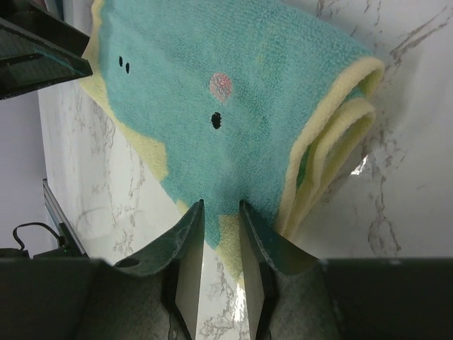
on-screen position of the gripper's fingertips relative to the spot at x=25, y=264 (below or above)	above
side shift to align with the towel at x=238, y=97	right by 0.8 cm
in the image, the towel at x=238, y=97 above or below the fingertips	above
